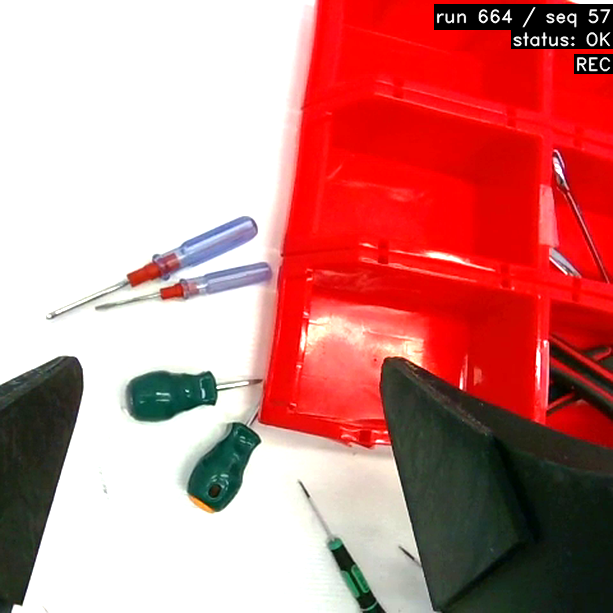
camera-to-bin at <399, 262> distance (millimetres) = 320
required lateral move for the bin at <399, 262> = right
